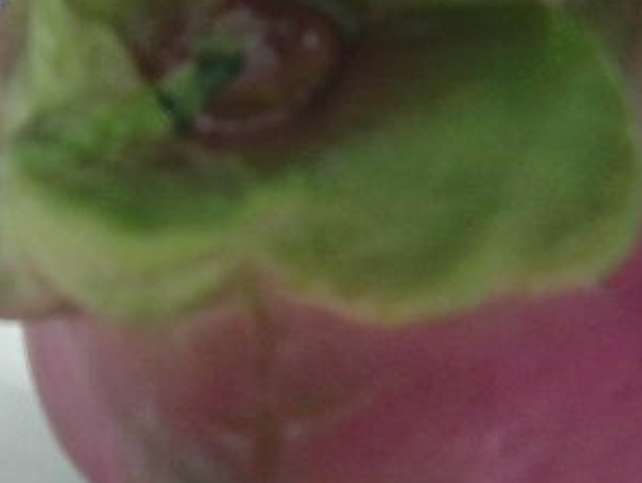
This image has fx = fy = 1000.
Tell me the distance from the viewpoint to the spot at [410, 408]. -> 82 millimetres
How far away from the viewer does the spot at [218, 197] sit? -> 74 millimetres
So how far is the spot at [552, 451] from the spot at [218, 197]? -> 37 millimetres
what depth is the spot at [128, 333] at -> 78 millimetres
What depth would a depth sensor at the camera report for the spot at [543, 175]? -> 78 millimetres
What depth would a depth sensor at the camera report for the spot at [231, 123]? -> 76 millimetres
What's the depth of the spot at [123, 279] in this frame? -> 75 millimetres
